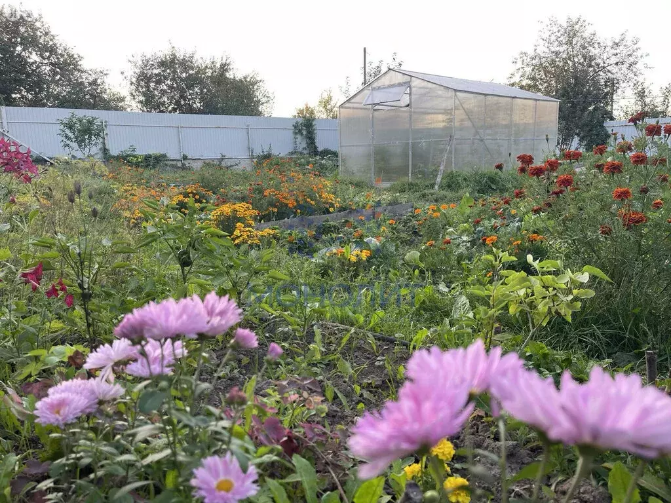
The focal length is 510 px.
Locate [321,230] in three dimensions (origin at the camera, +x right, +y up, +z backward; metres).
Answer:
(-0.15, 0.22, -5.47)

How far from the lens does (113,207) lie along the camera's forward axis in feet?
12.6

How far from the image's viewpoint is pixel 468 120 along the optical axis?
11406mm

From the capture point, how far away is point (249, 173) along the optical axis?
9.46 metres

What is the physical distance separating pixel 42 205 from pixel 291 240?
201 centimetres

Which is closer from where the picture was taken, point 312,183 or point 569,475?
point 569,475

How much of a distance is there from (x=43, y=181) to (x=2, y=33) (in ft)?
75.9

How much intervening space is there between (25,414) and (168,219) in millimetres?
1158

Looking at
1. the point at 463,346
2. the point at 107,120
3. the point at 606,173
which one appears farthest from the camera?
the point at 107,120

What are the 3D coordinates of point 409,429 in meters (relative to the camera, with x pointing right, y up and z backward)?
(0.06, -0.13, -0.38)

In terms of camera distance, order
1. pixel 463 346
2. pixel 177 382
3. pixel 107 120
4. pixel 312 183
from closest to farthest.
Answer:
pixel 177 382, pixel 463 346, pixel 312 183, pixel 107 120

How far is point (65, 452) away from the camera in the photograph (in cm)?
77

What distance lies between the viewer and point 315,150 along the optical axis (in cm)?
2044

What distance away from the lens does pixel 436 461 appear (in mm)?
498

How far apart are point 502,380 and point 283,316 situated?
5.79ft

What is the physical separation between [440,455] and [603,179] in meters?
2.57

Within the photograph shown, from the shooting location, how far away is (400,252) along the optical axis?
4.21m

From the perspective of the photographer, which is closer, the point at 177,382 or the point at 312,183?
the point at 177,382

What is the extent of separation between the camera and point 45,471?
3.35ft

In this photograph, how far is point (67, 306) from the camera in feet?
5.86

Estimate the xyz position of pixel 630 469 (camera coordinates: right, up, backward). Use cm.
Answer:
(71, -53, -123)

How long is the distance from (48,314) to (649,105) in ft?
94.7

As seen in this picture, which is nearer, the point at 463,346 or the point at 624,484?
the point at 624,484
